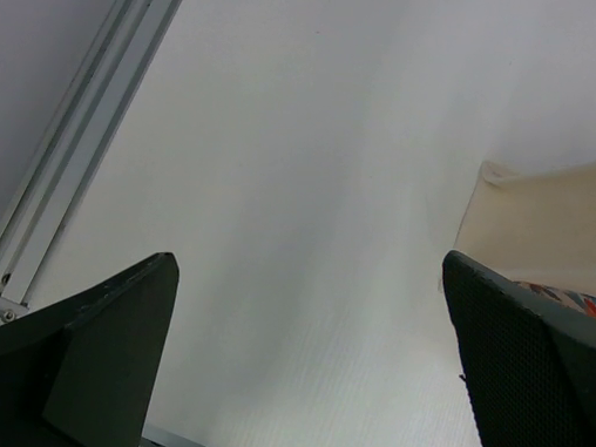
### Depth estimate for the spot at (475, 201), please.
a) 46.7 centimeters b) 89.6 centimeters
a)

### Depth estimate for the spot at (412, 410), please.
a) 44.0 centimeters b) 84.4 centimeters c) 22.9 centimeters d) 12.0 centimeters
a)

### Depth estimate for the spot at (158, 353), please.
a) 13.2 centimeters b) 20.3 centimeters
a)

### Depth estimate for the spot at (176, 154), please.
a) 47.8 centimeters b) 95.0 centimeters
a)

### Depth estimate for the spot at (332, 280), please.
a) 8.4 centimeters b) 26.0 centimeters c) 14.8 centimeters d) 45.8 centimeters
d)

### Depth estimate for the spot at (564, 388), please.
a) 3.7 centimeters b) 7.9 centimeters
b)

